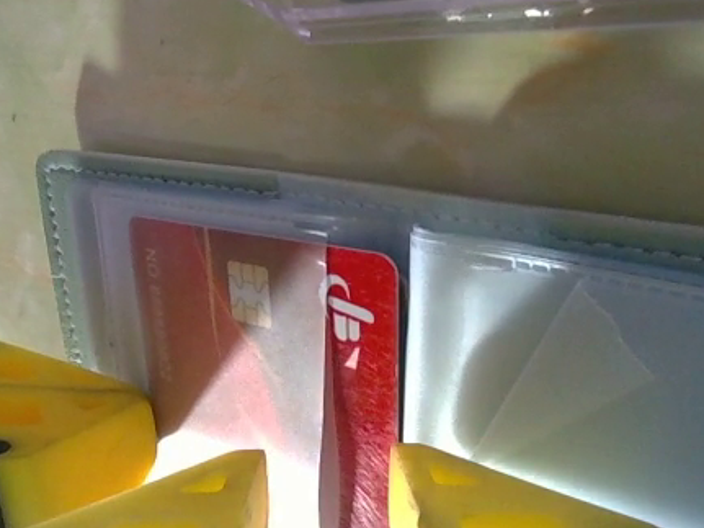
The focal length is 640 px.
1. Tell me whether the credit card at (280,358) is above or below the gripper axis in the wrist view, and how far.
8 mm up
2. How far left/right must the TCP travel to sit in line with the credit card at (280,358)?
8 mm left
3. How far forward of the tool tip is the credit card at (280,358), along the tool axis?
18 mm
